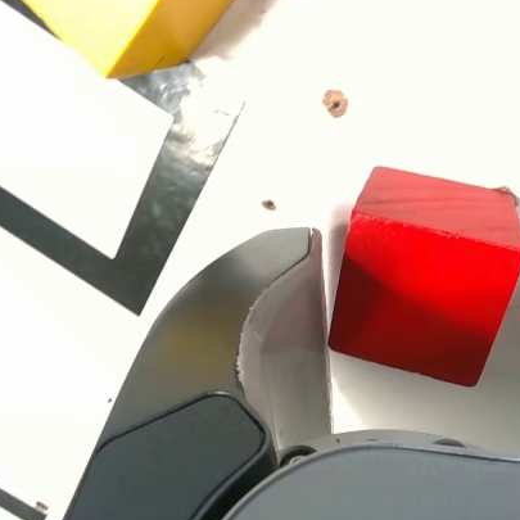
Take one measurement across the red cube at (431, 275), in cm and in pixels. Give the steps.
True size ≈ 3.8 cm
Edges: (344, 254), (510, 295)
Apparent size = √((510 − 344)² + (295 − 254)²) = 171 px
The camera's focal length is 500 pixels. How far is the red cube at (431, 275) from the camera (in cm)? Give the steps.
Distance = focal length × true size ÷ apparent size = 500 × 3.8 ÷ 171 = 11.1 cm
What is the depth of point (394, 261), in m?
0.11
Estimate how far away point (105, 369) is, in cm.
21.4
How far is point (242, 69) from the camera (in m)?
0.14
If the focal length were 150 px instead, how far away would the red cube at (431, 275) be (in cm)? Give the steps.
Distance = focal length × true size ÷ apparent size = 150 × 3.8 ÷ 171 = 3.3 cm
